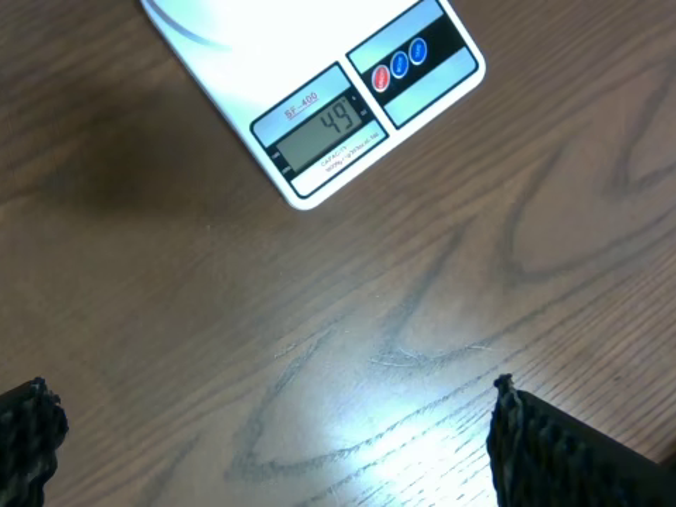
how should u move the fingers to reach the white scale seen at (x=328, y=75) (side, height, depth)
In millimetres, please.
29 millimetres to the right, 48 millimetres up, 220 millimetres forward
